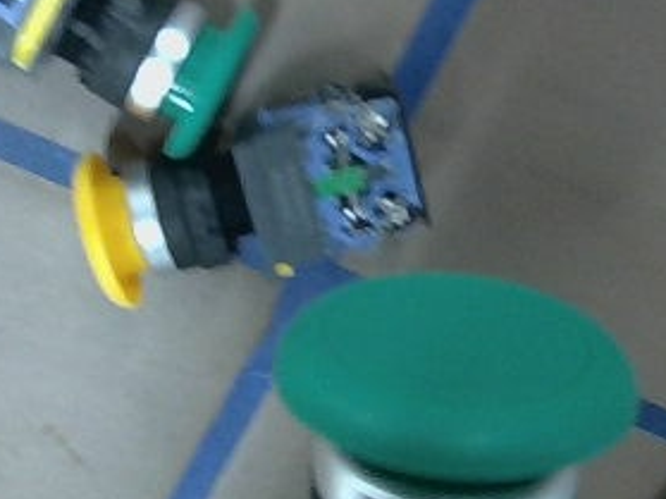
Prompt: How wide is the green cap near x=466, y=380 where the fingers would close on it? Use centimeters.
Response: around 3.9 centimeters

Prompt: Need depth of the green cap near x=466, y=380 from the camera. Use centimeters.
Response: around 11.9 centimeters

